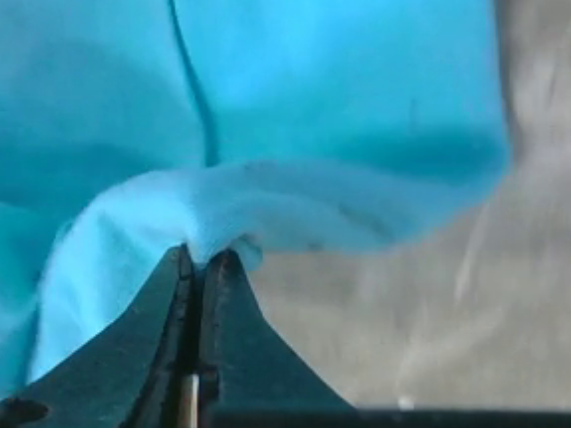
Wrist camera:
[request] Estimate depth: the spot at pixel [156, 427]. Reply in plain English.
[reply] The camera sees the spot at pixel [156, 427] at a depth of 7.4 cm.
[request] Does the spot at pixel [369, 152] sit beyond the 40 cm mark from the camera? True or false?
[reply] false
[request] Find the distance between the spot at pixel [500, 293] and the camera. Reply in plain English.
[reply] Looking through the camera, the spot at pixel [500, 293] is about 24.0 cm away.
